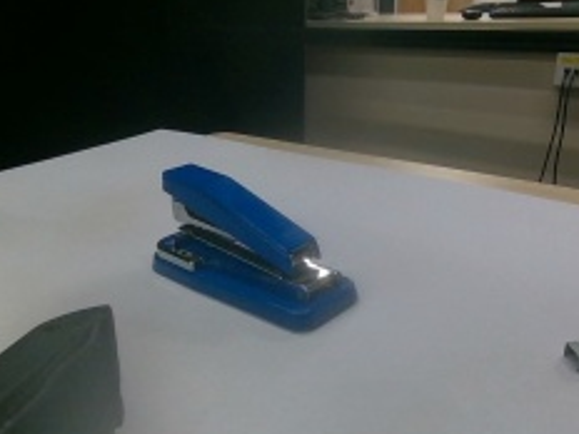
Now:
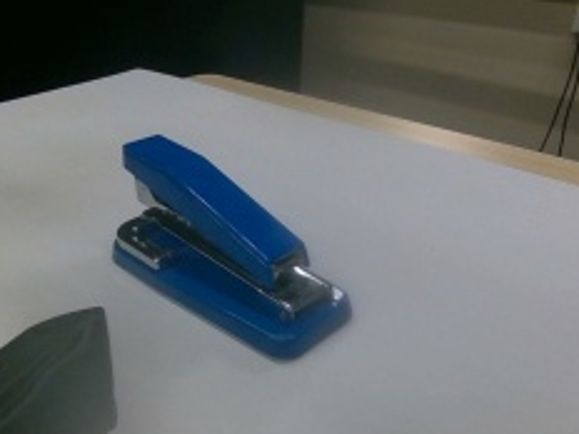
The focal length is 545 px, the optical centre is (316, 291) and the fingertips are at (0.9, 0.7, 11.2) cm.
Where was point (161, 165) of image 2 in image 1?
[195, 184]
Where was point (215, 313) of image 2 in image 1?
[243, 300]
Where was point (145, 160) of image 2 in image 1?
[181, 181]
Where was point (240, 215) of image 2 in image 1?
[263, 218]
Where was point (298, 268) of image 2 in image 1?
[311, 261]
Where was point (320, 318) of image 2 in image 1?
[334, 297]
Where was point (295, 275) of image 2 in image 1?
[310, 268]
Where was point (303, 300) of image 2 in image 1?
[317, 283]
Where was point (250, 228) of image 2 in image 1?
[271, 227]
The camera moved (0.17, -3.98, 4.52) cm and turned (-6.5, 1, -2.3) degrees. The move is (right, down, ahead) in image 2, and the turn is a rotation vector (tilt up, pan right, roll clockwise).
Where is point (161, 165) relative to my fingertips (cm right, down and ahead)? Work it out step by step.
Match in image 1: (195, 184)
Lens distortion: small
Without the rotation = (195, 184) rotated by (6.5, -1, 2.3) degrees = (187, 112)
Parallax in y = 112 − 165 = -53 px
Pixels from centre = 112 − 291 = -179 px
Depth = (focal length × move down − pixels from centre × move ahead) ÷ parallax = (545 × (-3.98) − (-179) × 4.52) ÷ (-53) = (-2169.1 − (-809.08)) ÷ (-53) = -1360.02 ÷ (-53) = 25.7 cm
Right of the camera = (x − centre x) × depth ÷ focal length = (161 − 316) × 25.7 ÷ 545 = -7.3 cm
Down from the camera = (y − centre y) × depth ÷ focal length = (165 − 291) × 25.7 ÷ 545 = -5.9 cm
From the fingertips = (right, down, depth) − fingertips = (-7.3, -5.9, 25.7) − (0.9, 0.7, 11.2) = (-8.2, -6.6, 14.5) cm
If I closed now, would that point be between the fingertips? no
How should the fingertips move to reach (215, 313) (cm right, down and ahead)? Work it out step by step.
Match in image 1: (243, 300)
Lens distortion: small
Without the rotation = (243, 300) rotated by (6.5, -1, 2.3) degrees = (234, 235)
Parallax in y = 235 − 313 = -78 px
Pixels from centre = 235 − 291 = -56 px
Depth = (focal length × move down − pixels from centre × move ahead) ÷ parallax = (545 × (-3.98) − (-56) × 4.52) ÷ (-78) = (-2169.1 − (-253.12)) ÷ (-78) = -1915.98 ÷ (-78) = 24.6 cm
Right of the camera = (x − centre x) × depth ÷ focal length = (215 − 316) × 24.6 ÷ 545 = -4.6 cm
Down from the camera = (y − centre y) × depth ÷ focal length = (313 − 291) × 24.6 ÷ 545 = 1.0 cm
From the fingertips = (right, down, depth) − fingertips = (-4.6, 1.0, 24.6) − (0.9, 0.7, 11.2) = (-5.5, 0.3, 13.4) cm
If I closed now, would that point be between the fingertips? no
